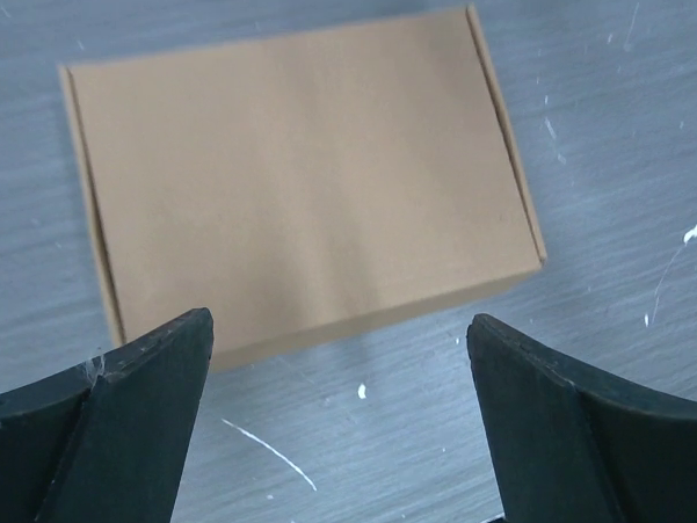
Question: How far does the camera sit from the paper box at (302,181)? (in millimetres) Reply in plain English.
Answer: The estimated depth of the paper box at (302,181) from the camera is 270 mm.

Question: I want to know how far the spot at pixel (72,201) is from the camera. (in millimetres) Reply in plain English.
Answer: From the viewpoint of this photo, the spot at pixel (72,201) is 308 mm away.

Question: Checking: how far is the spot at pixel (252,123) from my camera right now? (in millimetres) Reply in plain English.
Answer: The distance between the camera and the spot at pixel (252,123) comes out to 270 mm.

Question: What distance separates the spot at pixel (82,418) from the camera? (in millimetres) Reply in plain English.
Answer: The estimated depth of the spot at pixel (82,418) from the camera is 76 mm.

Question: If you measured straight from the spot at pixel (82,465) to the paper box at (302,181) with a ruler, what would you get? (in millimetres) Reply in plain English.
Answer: Taking depth into account, the spot at pixel (82,465) and the paper box at (302,181) are 211 mm apart.

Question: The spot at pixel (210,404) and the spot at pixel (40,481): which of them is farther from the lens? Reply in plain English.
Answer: Comparing how far the spot at pixel (210,404) and the spot at pixel (40,481) are from the camera, the farther is the spot at pixel (210,404).

